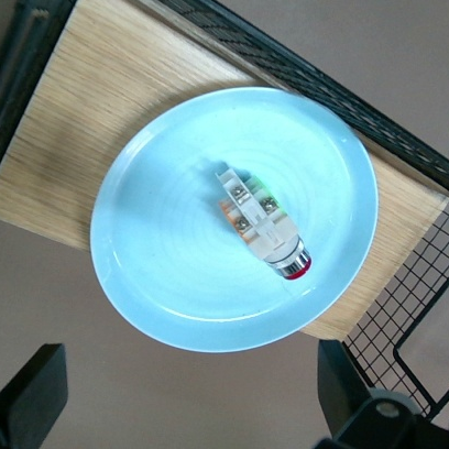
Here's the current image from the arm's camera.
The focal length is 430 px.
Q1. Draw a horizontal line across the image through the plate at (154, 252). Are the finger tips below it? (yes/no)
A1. Yes

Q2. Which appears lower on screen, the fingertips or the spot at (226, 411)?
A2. The spot at (226, 411)

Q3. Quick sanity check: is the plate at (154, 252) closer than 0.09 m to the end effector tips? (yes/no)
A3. No

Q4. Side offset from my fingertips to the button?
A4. Right by 0.034 m

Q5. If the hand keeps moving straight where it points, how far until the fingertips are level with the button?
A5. ~0.087 m

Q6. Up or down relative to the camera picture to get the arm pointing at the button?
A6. Up

